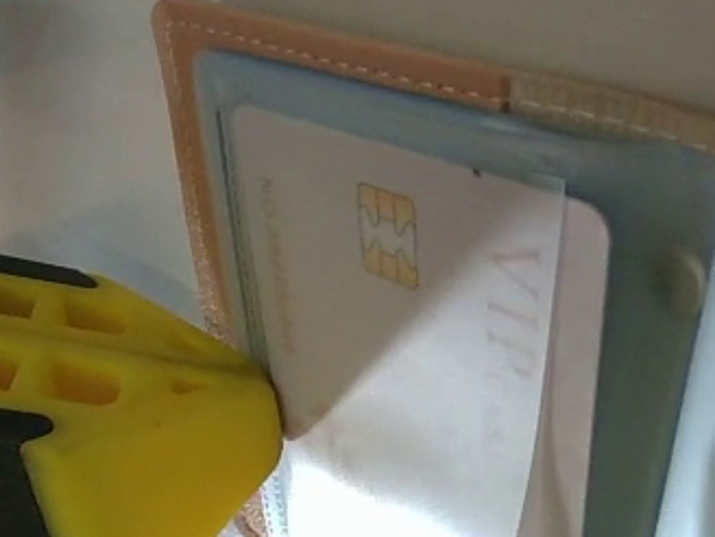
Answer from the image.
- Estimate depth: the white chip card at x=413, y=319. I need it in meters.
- That's 0.105 meters.
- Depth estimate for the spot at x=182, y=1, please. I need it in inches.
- It's about 4.8 inches away.
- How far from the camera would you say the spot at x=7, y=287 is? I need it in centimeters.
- The spot at x=7, y=287 sits about 13.6 centimeters away.
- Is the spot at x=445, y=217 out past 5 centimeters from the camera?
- yes
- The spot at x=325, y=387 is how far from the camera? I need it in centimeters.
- Close to 12.5 centimeters.
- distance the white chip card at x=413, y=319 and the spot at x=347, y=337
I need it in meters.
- I'd say 0.014 meters.
